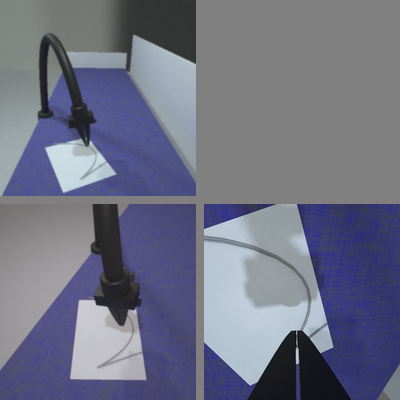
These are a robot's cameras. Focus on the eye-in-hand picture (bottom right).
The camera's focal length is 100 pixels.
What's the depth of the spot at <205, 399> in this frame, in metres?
I'd say 0.196 metres.
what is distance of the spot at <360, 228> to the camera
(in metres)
It's 0.154 metres away.
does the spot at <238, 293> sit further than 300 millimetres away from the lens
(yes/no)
No
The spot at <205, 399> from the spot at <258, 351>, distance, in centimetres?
Close to 16.0 centimetres.
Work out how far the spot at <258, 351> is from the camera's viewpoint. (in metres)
It's roughly 0.186 metres from the lens.
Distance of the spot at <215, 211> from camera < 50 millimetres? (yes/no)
No
